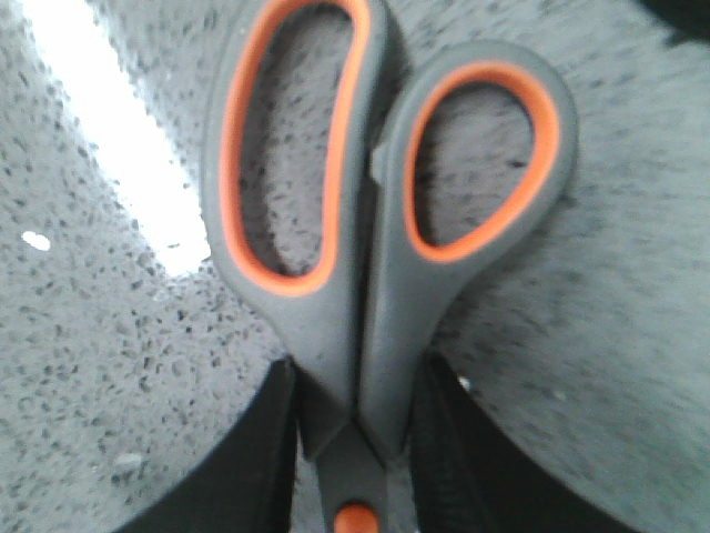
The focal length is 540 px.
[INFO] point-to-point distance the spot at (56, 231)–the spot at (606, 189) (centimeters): 13
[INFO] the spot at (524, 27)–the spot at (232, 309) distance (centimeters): 10
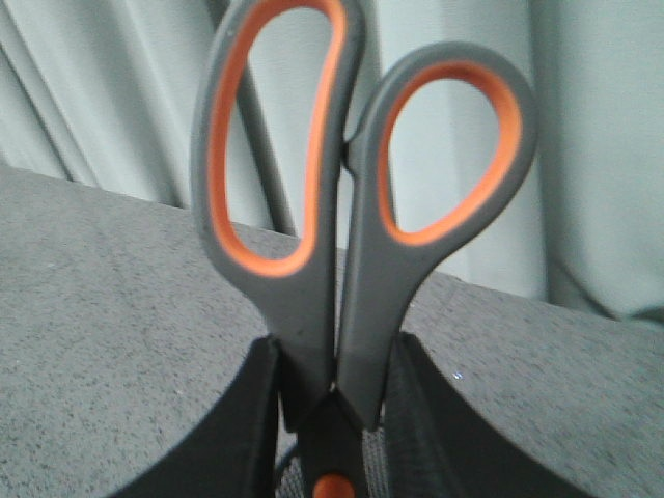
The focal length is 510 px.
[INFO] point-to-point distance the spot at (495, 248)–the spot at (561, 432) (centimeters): 15
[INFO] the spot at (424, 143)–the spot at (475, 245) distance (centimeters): 10
